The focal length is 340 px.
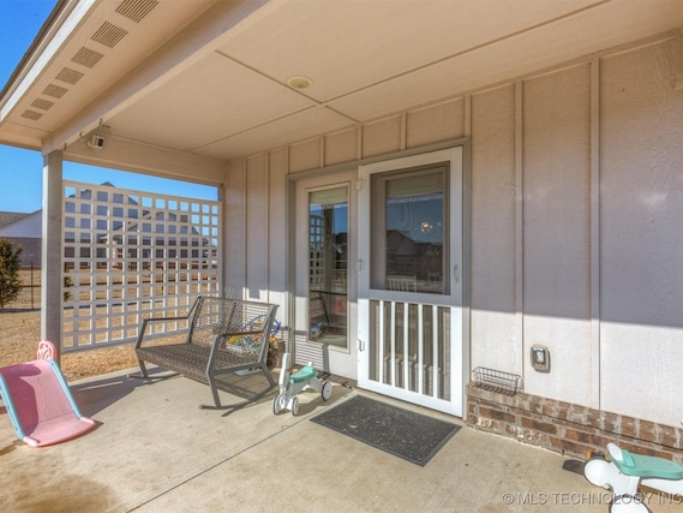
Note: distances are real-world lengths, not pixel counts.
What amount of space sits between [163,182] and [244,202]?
1664 mm

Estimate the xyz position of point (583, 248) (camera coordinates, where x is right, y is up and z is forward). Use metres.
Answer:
(1.72, 0.06, 2.45)

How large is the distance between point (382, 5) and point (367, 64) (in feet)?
2.02

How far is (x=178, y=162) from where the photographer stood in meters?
4.53

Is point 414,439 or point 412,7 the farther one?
point 414,439

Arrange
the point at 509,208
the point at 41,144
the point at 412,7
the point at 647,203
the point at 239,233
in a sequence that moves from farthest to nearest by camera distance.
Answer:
the point at 239,233 → the point at 41,144 → the point at 509,208 → the point at 647,203 → the point at 412,7

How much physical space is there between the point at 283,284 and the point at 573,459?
10.5ft

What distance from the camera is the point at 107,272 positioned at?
4.17m

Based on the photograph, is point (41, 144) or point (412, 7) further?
point (41, 144)

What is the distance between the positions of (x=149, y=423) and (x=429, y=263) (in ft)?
9.01

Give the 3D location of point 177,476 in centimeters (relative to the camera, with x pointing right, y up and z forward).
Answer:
(-102, -136, 211)

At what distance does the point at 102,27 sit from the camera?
1.94 metres

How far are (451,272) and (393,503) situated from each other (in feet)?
5.77

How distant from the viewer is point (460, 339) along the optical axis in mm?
2929

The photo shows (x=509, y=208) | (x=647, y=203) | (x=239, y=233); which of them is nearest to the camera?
(x=647, y=203)

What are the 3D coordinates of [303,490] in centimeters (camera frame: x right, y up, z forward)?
(-22, -136, 198)

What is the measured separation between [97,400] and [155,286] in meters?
1.71

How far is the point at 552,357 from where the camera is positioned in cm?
257

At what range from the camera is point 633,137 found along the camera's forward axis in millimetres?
2279

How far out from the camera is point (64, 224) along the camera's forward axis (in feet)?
12.4

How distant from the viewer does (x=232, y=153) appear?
183 inches

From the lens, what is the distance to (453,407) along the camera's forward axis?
2.95 meters

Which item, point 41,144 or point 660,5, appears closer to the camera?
point 660,5
